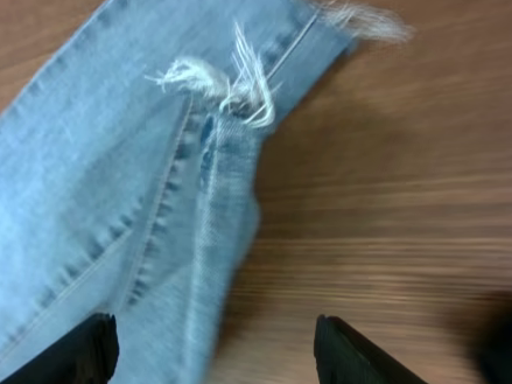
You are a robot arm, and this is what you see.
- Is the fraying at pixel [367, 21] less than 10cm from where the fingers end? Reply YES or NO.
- NO.
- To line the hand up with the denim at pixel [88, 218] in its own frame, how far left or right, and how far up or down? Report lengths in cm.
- 8.2cm left, 4.3cm down.
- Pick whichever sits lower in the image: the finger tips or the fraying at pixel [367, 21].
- The finger tips.
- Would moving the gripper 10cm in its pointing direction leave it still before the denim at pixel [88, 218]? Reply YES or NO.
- YES.
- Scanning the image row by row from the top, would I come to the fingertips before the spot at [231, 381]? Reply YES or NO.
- YES.
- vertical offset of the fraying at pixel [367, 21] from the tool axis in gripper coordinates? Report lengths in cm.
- 7.1cm up.
